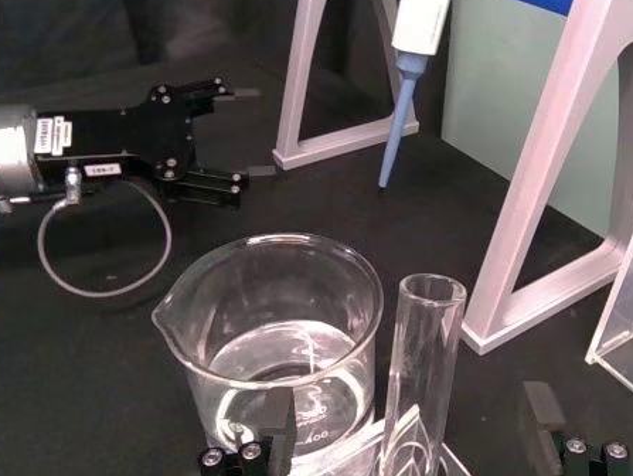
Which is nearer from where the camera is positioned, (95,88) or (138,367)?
(138,367)

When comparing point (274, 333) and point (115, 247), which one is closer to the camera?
point (274, 333)

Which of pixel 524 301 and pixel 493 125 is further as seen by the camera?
pixel 493 125

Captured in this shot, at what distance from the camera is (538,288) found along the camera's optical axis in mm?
404

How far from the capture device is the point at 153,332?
0.404 m

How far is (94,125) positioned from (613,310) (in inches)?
14.12

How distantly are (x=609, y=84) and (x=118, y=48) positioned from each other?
66.2 centimetres

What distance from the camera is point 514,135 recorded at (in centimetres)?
90.2

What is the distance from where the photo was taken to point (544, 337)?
37.5 centimetres

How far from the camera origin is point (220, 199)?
0.388 meters

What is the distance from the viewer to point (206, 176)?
0.383 meters

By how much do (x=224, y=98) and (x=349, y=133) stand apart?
20.5cm

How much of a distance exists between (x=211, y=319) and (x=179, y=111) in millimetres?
186

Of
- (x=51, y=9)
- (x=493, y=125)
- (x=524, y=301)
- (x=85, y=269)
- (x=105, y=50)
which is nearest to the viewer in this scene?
(x=524, y=301)

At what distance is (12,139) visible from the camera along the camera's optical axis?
356mm

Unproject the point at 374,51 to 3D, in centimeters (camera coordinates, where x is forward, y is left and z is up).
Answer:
(94.2, -10.0, 31.8)

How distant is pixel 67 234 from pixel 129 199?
0.064 metres

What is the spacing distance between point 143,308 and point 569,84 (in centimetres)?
32.4

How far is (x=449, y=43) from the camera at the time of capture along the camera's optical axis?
3.009 feet

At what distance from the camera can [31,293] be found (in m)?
0.441

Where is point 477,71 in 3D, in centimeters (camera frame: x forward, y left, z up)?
(91.2, -27.2, 28.0)

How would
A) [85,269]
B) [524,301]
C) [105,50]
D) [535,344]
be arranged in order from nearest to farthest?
[535,344]
[524,301]
[85,269]
[105,50]

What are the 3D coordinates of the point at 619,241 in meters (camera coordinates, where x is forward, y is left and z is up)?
(0.409, -0.233, -0.003)
